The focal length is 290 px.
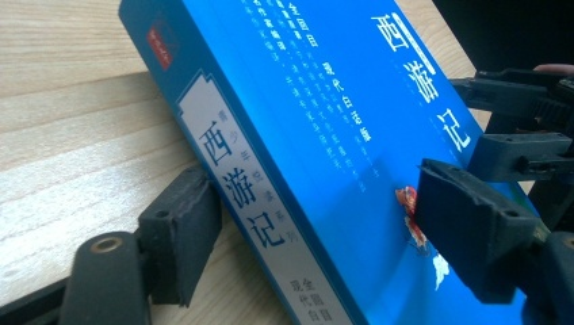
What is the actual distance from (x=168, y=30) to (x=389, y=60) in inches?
4.09

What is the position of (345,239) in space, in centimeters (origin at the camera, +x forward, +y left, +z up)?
(7.8, -1.5, -2.0)

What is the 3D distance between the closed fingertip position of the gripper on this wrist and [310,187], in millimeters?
39

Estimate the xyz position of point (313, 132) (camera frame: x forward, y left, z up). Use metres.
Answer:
(0.074, -0.006, 0.008)

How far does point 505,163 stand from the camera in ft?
0.459

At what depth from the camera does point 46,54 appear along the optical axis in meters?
0.094

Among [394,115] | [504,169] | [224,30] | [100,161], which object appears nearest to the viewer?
[224,30]

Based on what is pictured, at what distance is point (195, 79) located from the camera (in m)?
0.070

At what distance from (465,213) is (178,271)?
6.7cm

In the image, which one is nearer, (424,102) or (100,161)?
(100,161)

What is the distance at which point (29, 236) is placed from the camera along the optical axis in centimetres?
7.5

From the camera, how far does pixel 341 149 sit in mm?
84

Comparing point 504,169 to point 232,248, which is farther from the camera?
point 504,169

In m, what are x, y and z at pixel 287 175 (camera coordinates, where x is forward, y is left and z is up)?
(0.073, 0.000, -0.003)

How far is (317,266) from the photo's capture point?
70 mm

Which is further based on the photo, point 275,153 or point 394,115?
point 394,115

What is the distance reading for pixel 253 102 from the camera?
0.069 meters

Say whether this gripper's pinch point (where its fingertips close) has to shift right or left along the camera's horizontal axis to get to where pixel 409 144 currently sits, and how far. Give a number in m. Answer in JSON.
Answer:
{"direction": "right", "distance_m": 0.039}

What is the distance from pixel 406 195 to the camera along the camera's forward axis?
0.298ft

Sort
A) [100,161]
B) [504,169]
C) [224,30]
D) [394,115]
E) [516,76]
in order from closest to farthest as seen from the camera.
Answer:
[224,30] < [100,161] < [394,115] < [504,169] < [516,76]

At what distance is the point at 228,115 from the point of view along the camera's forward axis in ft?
0.236

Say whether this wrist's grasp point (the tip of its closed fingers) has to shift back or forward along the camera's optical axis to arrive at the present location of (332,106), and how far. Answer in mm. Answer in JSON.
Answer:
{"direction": "back", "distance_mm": 30}

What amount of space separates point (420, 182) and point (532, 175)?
0.101 meters

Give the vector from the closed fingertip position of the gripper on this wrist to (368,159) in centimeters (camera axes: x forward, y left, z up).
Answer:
(-1.9, -1.7, 0.9)

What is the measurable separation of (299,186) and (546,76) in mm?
228

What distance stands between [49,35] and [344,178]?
10.6cm
